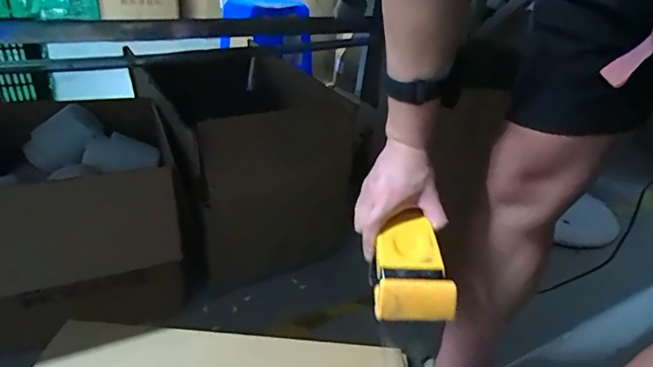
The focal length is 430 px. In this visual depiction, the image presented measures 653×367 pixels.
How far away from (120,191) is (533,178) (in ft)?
1.998

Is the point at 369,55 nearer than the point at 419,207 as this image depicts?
No

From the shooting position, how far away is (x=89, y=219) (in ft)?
2.186

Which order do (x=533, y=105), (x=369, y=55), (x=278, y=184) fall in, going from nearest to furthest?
(x=533, y=105) < (x=278, y=184) < (x=369, y=55)

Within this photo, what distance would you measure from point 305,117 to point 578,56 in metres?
0.466

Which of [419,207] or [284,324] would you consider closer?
[419,207]

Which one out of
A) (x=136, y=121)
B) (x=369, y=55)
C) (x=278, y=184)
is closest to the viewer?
(x=278, y=184)

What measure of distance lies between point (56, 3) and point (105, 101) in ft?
6.259

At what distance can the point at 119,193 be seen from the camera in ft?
2.295

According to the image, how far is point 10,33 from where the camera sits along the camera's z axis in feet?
2.799

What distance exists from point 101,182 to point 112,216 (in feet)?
0.187

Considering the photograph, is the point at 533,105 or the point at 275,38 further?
the point at 275,38

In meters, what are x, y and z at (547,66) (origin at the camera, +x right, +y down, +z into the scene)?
(0.253, -0.133, 0.496)

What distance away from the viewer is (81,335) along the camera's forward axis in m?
0.453

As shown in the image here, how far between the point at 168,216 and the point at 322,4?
153.8cm

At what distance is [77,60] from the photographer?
2.953ft

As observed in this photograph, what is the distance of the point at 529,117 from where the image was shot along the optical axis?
515mm

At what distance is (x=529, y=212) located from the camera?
0.541 m

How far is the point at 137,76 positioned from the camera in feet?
3.319

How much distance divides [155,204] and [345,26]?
77.7 cm

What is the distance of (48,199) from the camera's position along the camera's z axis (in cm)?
64.1

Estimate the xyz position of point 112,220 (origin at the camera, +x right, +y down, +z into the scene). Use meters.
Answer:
(-0.341, 0.059, 0.690)

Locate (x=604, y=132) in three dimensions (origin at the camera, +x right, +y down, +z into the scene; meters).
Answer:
(0.315, -0.058, 0.492)
